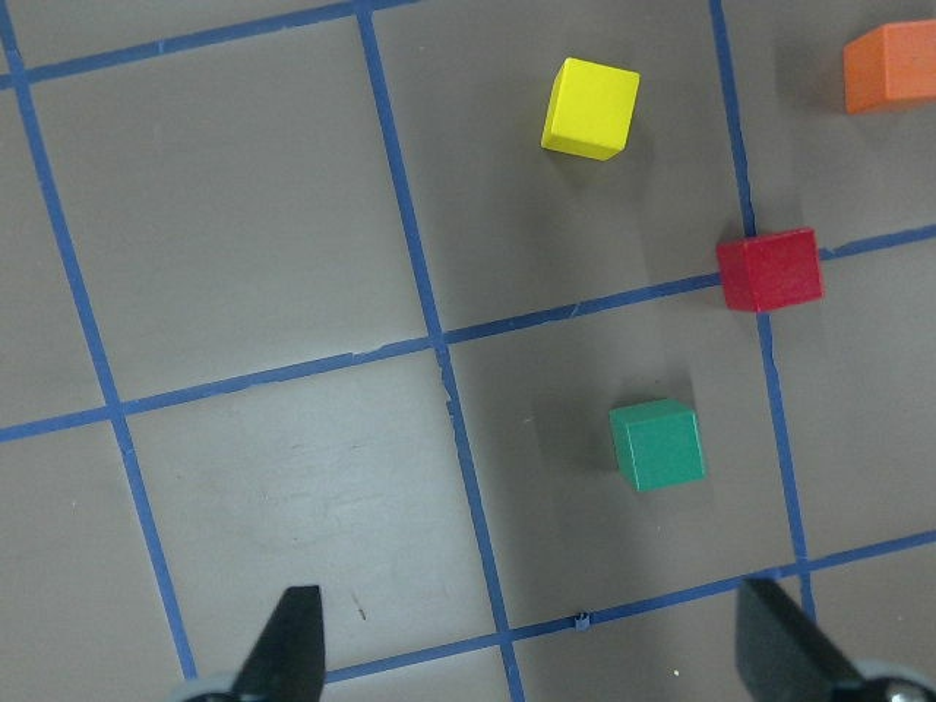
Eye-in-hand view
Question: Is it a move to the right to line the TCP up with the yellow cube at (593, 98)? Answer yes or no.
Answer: Yes.

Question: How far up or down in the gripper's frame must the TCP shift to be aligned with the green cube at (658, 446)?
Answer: Down by 41 millimeters.

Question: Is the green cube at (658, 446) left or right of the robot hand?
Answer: Right.

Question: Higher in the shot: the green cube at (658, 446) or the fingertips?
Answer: The green cube at (658, 446).

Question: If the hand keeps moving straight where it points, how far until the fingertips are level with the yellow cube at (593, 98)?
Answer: 293 millimeters.

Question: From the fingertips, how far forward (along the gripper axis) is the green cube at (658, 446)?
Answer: 305 millimeters.

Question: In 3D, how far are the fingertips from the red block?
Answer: 368 millimeters.

